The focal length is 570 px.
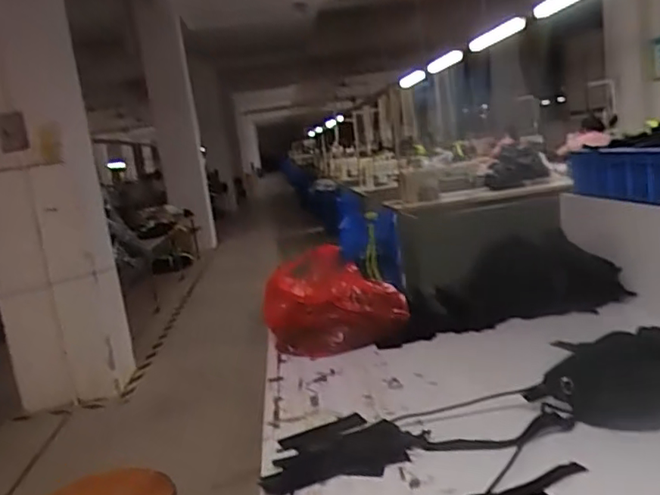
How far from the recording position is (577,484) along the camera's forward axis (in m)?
0.715

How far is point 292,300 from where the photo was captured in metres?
1.407

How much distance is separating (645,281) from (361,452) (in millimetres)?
848

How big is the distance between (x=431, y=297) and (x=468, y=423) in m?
0.569

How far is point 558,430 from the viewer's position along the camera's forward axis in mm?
841

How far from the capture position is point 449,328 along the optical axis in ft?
4.404

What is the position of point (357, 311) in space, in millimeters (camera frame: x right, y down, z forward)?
(64, 149, 1327)

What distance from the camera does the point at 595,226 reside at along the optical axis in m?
1.429

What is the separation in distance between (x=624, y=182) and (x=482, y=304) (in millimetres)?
475

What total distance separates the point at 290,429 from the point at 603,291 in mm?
873

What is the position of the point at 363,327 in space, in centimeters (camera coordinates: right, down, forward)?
(7.8, 18.5, 131.7)

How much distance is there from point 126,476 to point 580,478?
0.925 metres

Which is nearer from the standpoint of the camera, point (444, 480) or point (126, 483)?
point (444, 480)

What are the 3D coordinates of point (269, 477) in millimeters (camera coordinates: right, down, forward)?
(-87, 335, 828)

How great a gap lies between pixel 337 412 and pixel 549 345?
48.6 cm

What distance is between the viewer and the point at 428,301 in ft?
4.572

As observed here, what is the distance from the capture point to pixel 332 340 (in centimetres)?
131.8

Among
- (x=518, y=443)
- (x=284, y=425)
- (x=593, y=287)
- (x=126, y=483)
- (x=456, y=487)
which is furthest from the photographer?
(x=593, y=287)

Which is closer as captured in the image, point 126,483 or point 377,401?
point 377,401

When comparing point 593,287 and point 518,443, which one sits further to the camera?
point 593,287

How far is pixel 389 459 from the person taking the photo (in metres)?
0.850

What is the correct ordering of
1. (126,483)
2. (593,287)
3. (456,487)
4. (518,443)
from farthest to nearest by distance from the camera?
1. (593,287)
2. (126,483)
3. (518,443)
4. (456,487)

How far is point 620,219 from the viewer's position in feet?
4.458
